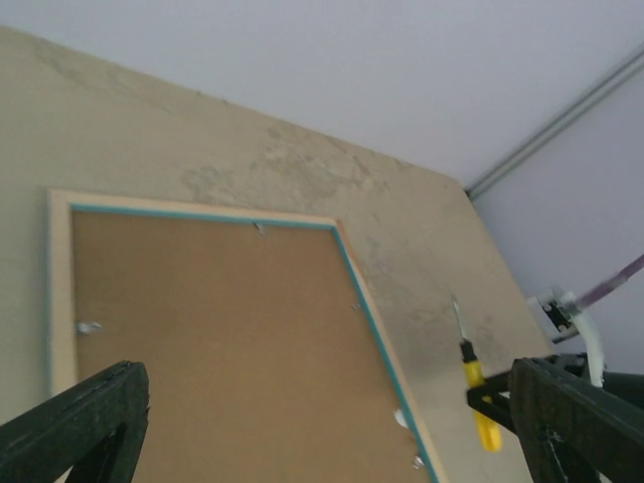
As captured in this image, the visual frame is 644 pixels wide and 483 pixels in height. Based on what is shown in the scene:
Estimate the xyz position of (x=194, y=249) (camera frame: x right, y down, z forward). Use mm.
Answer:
(-130, 6, 396)

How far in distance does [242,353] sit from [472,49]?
573mm

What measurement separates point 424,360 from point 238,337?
0.259 m

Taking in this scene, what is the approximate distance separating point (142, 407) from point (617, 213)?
2.832 ft

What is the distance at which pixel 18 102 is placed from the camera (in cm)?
38.7

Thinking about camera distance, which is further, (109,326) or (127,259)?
(127,259)

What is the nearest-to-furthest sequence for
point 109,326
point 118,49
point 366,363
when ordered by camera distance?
point 109,326 < point 366,363 < point 118,49

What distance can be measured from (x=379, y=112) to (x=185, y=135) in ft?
1.124

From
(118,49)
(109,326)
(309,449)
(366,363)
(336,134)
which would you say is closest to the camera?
(109,326)

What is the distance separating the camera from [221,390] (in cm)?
33.3

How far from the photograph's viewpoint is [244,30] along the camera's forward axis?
0.503 meters

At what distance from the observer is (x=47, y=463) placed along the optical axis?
2.48 inches

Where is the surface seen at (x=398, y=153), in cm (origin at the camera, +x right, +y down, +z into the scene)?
(15.2, -18.0, 79.1)

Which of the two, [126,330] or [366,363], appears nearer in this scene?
[126,330]

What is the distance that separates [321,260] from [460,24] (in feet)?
1.334

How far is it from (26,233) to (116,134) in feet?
0.520

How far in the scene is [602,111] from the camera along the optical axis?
75.5 centimetres

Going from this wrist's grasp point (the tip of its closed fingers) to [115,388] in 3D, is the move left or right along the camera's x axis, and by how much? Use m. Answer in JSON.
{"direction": "left", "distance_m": 0.045}

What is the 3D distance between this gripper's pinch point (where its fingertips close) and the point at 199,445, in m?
0.260

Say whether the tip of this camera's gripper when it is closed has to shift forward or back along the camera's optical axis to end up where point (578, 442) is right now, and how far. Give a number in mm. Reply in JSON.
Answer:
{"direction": "back", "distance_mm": 25}

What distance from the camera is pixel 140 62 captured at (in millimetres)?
504

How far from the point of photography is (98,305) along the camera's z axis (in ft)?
1.032

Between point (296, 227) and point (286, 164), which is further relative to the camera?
point (286, 164)

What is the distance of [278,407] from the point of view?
35.4 centimetres

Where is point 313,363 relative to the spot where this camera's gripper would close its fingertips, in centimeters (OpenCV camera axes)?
(-1.2, 9.0, 30.6)

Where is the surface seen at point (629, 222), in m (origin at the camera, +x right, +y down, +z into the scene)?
(0.553, -0.036, 0.702)

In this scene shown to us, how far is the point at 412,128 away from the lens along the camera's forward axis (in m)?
0.737
